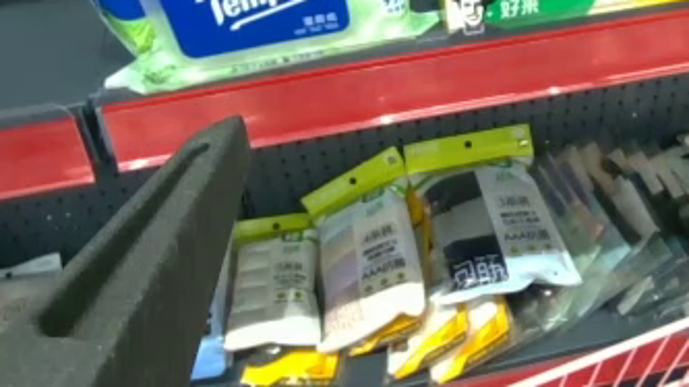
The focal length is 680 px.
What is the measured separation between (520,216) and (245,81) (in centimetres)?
41.5

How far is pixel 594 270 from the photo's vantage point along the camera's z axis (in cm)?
74.8

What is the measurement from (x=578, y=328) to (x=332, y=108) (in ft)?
1.634

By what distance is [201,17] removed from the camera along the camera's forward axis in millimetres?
388

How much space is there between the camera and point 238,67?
16.30 inches

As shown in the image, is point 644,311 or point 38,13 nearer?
point 38,13

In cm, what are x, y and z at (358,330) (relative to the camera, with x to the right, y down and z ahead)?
(1.8, 14.3, 72.7)

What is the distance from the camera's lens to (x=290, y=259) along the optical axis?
0.818 meters

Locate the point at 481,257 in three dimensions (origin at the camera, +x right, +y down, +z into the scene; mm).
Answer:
(144, 67, 703)

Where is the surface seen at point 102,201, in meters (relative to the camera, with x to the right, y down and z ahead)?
(-0.270, 0.008, 0.824)

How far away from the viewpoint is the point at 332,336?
744mm

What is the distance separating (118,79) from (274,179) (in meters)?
0.438

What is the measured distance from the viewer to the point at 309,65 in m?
0.420

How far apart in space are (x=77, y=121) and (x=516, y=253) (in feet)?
1.452

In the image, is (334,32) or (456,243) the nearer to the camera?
(334,32)

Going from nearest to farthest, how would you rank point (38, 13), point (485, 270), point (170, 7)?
1. point (170, 7)
2. point (38, 13)
3. point (485, 270)

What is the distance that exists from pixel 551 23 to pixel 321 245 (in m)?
0.457

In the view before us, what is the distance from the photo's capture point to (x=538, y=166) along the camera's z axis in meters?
0.816

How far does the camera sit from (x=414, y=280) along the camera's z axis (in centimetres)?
70.8

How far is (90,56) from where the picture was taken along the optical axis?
1.504 ft

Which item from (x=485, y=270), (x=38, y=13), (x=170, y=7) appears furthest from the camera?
(x=485, y=270)

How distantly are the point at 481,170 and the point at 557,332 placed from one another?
8.24 inches

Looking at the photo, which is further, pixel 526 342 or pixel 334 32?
pixel 526 342
